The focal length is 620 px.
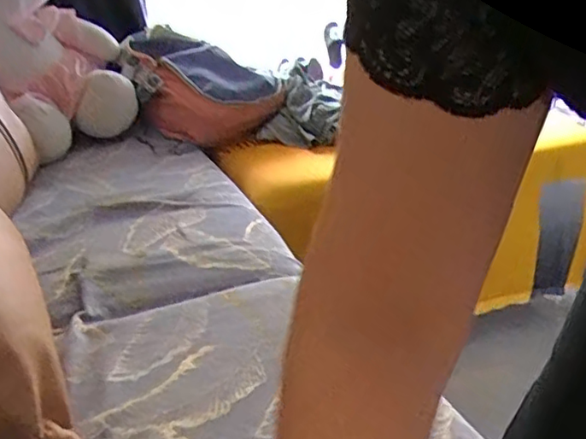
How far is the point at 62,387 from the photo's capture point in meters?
0.606

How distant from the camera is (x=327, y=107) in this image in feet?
4.449

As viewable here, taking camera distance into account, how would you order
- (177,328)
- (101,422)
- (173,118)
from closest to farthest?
(101,422) → (177,328) → (173,118)

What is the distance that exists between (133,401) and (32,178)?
0.506 metres

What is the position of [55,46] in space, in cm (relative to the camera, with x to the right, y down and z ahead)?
(-42.8, -31.3, 111.9)

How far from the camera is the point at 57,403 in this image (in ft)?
1.977

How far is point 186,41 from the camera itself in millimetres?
1348

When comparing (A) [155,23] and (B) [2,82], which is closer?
(B) [2,82]

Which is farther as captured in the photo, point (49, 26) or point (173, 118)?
point (173, 118)

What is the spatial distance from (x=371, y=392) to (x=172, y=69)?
3.588ft

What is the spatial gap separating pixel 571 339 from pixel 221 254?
493 millimetres

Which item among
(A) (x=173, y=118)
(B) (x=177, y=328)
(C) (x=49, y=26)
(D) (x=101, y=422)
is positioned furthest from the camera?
(A) (x=173, y=118)

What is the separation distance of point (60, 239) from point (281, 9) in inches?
32.01

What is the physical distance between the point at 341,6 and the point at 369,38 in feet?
4.385

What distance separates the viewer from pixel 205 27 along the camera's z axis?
1.391 m

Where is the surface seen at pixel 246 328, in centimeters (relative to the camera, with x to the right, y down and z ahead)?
(-5.6, 13.1, 74.5)

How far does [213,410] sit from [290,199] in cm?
61.7

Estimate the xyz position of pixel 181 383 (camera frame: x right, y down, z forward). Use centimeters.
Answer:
(-12.0, 17.6, 66.8)

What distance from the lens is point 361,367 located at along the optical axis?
31.2 centimetres

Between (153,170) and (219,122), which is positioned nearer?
(153,170)

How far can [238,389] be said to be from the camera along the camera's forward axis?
0.651 m

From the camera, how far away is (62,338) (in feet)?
2.393

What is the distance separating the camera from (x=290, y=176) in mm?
1228
